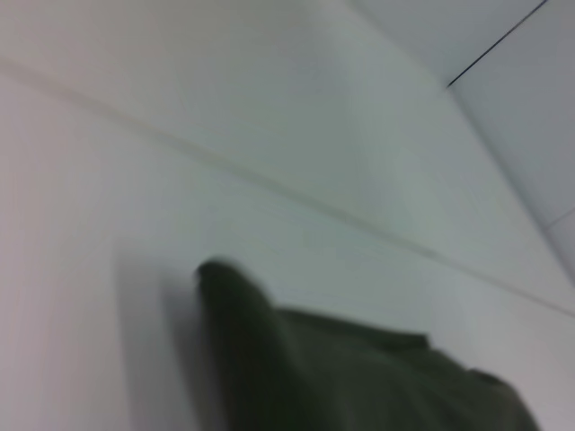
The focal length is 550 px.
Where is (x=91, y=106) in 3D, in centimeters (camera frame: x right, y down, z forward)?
(-11.0, -6.5, 32.0)

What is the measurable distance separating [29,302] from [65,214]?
0.182ft

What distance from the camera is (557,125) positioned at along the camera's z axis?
3.044 ft

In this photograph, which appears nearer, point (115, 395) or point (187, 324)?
point (115, 395)

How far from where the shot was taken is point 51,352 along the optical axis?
0.21 meters

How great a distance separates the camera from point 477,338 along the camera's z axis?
0.50 meters

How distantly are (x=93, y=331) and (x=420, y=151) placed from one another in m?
0.61

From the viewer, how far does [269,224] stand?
1.235 ft

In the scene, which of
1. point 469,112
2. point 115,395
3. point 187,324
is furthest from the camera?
point 469,112

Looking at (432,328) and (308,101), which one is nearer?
(432,328)

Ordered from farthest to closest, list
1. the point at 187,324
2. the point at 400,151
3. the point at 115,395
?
the point at 400,151, the point at 187,324, the point at 115,395

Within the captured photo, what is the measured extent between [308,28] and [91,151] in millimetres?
522

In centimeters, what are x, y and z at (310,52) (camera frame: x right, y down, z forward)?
(3.6, -20.7, 68.3)

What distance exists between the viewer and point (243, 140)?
424 millimetres

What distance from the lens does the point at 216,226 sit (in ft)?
1.09

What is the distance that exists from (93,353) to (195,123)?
0.693 feet

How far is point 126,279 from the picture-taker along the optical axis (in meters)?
0.26

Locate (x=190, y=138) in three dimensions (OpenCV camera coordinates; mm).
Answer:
(-62, -55, 373)

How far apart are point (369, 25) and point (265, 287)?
2.497 feet

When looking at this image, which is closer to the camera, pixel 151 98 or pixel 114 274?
pixel 114 274

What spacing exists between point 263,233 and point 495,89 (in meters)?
0.82

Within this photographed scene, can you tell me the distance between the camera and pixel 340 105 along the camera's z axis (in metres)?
0.64

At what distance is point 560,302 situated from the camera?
76.8 cm
